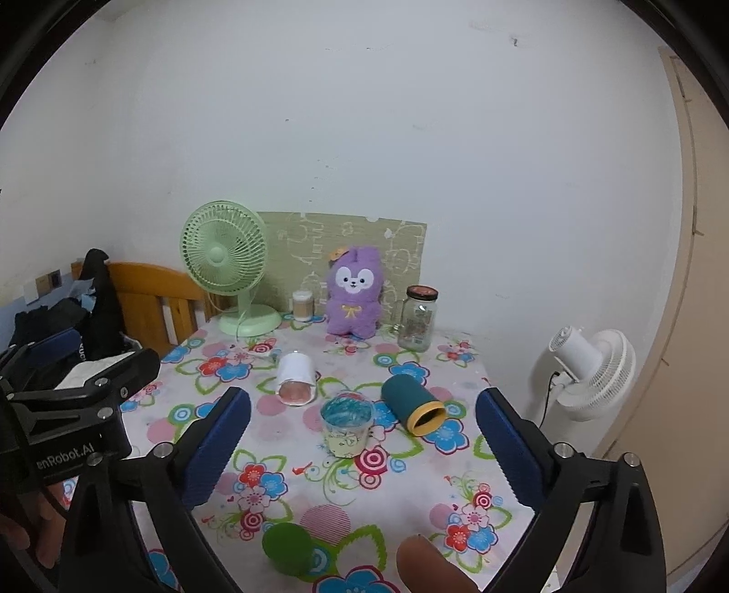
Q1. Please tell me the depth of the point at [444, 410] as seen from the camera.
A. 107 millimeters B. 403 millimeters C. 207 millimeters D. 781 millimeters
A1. B.

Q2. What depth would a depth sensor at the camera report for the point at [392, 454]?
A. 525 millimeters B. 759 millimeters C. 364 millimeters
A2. C.

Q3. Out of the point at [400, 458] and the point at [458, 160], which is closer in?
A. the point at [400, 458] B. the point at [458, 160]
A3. A.

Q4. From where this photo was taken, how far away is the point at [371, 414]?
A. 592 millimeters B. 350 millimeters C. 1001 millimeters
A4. B.

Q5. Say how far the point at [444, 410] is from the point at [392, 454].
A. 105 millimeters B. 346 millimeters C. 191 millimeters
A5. A.

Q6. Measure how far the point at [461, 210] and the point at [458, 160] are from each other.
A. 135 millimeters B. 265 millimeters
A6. A.

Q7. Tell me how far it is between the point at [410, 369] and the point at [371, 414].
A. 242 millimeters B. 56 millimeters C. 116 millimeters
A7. A.

